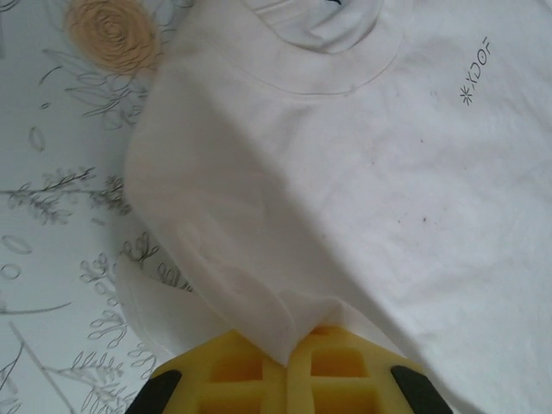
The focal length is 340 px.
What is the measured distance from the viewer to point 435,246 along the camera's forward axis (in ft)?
0.91

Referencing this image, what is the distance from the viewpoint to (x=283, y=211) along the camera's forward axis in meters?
0.21

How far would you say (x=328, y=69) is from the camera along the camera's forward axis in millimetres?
220

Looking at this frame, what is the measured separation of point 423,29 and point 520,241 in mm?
240

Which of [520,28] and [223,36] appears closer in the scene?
[223,36]

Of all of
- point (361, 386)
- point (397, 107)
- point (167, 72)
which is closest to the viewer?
point (361, 386)

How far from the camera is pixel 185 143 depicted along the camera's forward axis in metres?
0.17

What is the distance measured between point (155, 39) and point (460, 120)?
0.26m

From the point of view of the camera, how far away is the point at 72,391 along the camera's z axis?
0.493 ft

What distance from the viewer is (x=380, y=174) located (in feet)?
0.81

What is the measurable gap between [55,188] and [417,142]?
244 millimetres

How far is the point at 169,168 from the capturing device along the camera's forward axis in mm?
171

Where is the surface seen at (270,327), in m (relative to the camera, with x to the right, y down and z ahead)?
(-0.002, 0.029, 0.080)

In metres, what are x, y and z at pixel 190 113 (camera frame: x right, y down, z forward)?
(-0.046, -0.049, 0.175)

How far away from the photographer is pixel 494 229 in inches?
12.78

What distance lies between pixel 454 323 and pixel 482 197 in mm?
119

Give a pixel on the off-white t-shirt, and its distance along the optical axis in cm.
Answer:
(362, 173), 23.6 cm

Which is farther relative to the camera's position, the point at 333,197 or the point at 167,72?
the point at 333,197
